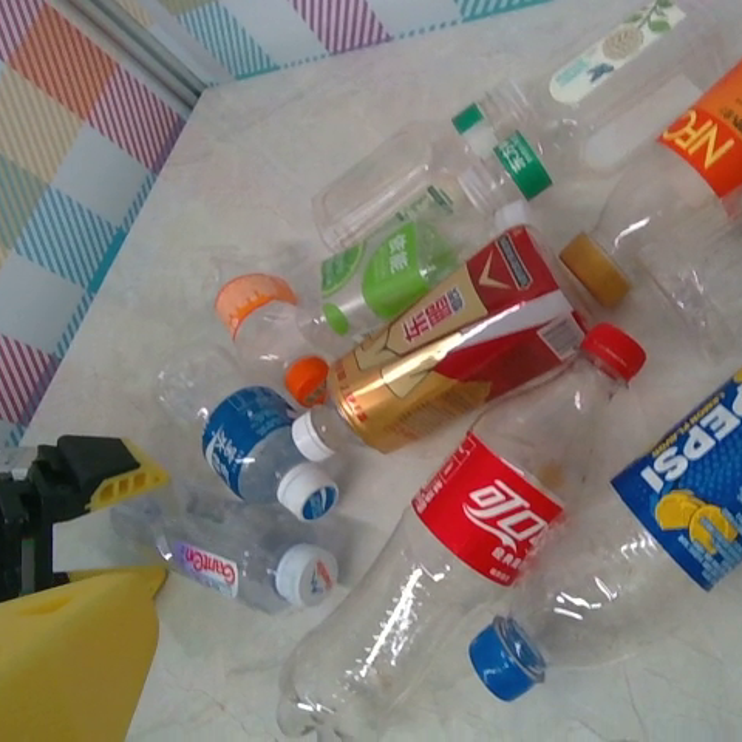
Please tell me the depth of the white cap at (306, 572) as seen from the camera. It's 33.9 cm away.
width of the white cap at (306, 572)? Something like 3.6 cm.
